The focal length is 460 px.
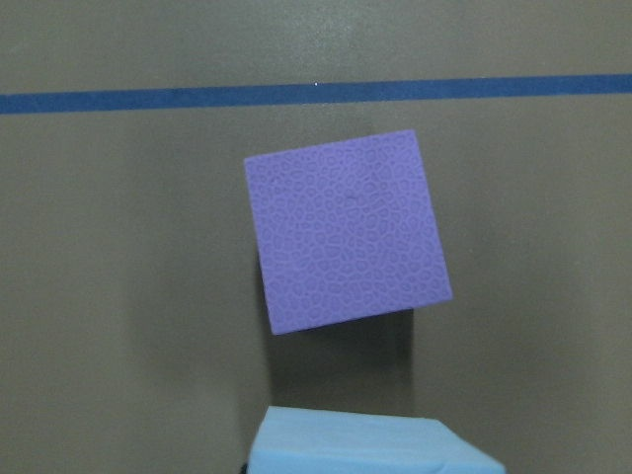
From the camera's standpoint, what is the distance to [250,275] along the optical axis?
0.212m

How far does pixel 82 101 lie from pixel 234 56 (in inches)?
3.03

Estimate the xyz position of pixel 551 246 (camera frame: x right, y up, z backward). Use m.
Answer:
(0.112, -0.005, -0.216)

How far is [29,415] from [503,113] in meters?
0.262

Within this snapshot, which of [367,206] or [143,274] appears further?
[143,274]

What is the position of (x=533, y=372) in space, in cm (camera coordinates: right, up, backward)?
(10.0, -6.3, -20.9)

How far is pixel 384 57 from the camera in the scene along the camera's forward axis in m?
0.226

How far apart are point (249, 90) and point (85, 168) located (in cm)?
8.7

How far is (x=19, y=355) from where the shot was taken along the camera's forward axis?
8.07 inches

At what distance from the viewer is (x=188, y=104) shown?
22.2cm

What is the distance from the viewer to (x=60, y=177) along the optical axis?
0.216 metres

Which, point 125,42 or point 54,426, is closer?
point 54,426

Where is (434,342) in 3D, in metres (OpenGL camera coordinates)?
(0.054, -0.049, -0.210)

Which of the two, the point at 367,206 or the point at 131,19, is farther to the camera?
the point at 131,19

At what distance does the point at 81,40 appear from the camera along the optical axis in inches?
8.85

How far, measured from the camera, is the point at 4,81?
22.2 centimetres

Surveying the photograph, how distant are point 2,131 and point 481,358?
0.251m

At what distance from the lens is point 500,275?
0.703 ft

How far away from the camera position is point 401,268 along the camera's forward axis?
152 millimetres

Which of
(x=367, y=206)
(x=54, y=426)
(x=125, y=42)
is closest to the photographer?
(x=367, y=206)

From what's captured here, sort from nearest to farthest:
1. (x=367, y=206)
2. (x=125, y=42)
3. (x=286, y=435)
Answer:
(x=286, y=435) < (x=367, y=206) < (x=125, y=42)

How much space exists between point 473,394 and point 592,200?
0.358 feet

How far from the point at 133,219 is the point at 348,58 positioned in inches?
5.12
